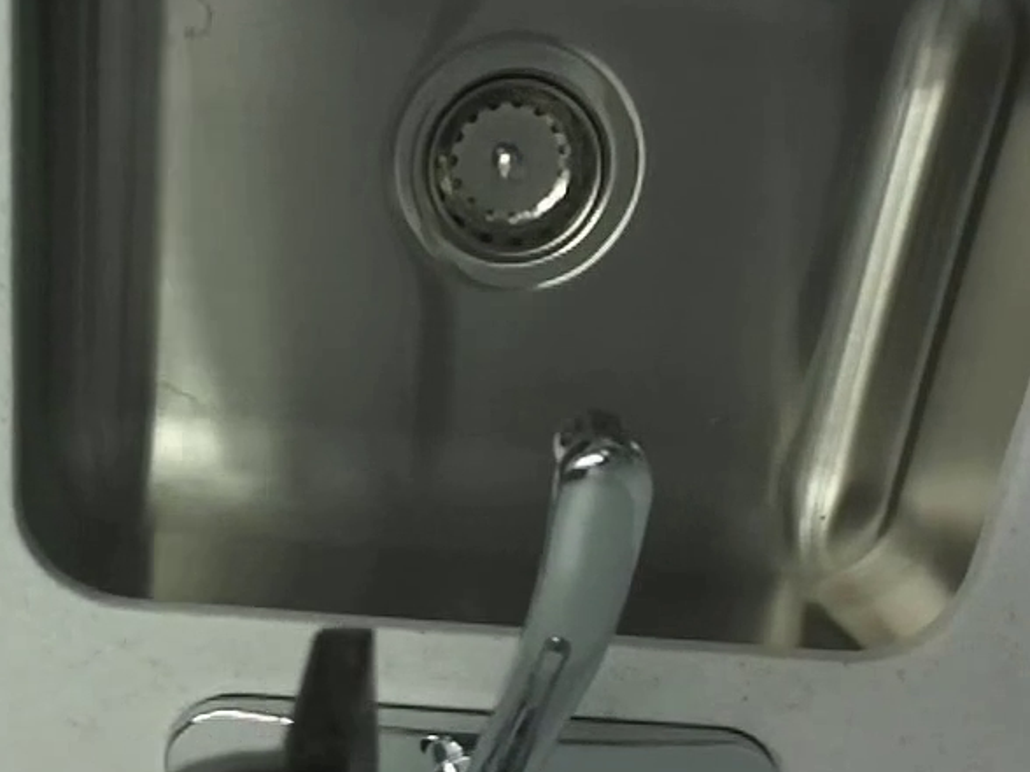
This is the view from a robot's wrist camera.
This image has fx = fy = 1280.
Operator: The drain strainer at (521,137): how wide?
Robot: It measures about 11.5cm.
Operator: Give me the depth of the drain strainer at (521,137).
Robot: It's roughly 60.2cm from the lens.
